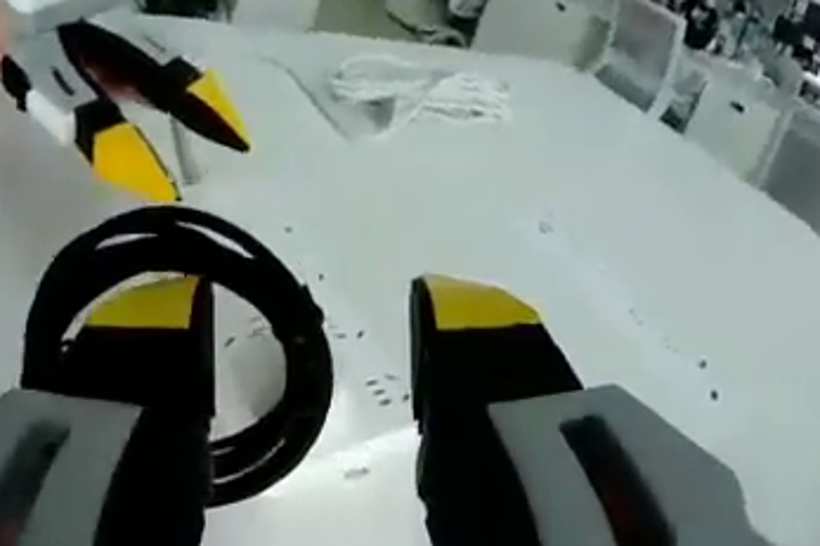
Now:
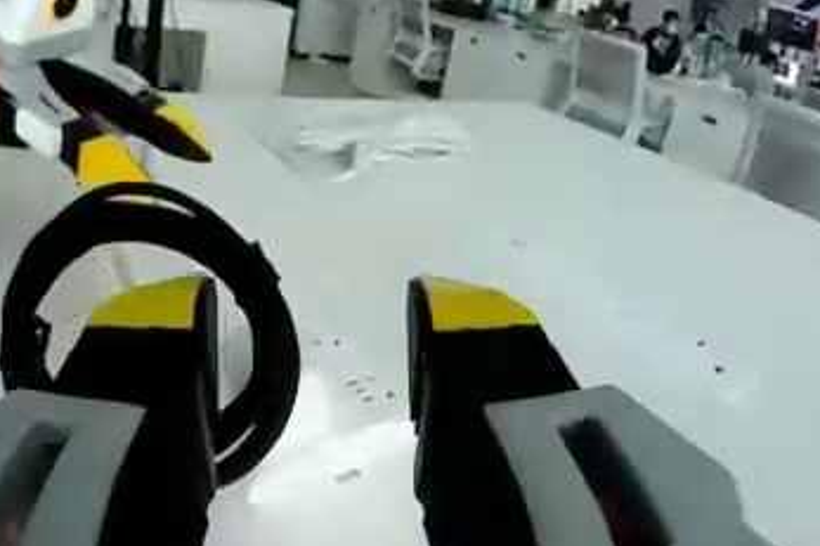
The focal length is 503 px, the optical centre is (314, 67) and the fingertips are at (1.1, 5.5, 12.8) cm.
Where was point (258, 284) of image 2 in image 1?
[289, 303]
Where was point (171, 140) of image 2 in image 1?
[204, 121]
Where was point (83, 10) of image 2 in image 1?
out of view
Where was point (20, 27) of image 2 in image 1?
out of view
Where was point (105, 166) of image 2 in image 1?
[123, 162]
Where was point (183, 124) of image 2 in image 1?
[217, 104]
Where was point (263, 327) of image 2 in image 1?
[296, 348]
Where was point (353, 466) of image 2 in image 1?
[362, 464]
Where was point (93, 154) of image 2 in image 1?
[109, 147]
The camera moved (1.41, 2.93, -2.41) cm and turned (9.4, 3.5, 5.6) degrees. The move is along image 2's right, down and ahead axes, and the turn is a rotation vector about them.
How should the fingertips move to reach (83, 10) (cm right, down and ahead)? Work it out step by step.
Same point in image 1: out of view, so can't triangulate
Estimated depth ≈ 31.6 cm
Right of the camera ≈ -15.7 cm
Down from the camera ≈ -3.9 cm
From the fingertips = (right, down, depth) − fingertips = (-15.7, -3.9, 31.6) − (1.1, 5.5, 12.8) = (-16.8, -9.4, 18.8) cm
Would the fingertips close on that exact spot? no
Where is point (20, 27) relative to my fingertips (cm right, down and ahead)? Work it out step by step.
Same point in image 1: out of view, so can't triangulate
Estimated depth ≈ 27.2 cm
Right of the camera ≈ -18.2 cm
Down from the camera ≈ -2.5 cm
From the fingertips = (right, down, depth) − fingertips = (-18.2, -2.5, 27.2) − (1.1, 5.5, 12.8) = (-19.3, -8.0, 14.4) cm
Would the fingertips close on that exact spot? no
